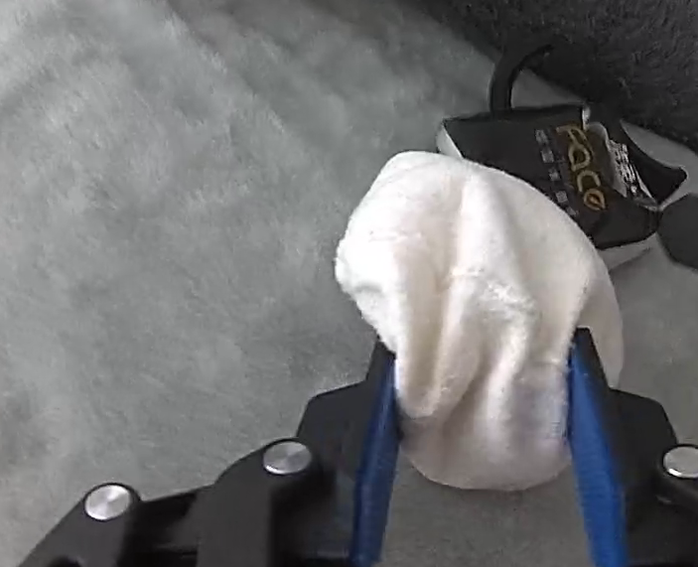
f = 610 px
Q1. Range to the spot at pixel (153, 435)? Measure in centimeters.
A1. 10.5 cm

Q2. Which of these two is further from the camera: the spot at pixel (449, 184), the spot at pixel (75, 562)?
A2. the spot at pixel (449, 184)

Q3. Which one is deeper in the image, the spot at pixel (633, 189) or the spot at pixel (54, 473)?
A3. the spot at pixel (633, 189)

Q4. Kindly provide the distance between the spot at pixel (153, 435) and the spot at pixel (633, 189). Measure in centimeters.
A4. 16.1 cm

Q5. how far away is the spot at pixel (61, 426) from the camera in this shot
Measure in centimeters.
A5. 10.0 cm

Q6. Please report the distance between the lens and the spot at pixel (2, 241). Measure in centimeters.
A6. 11.0 cm

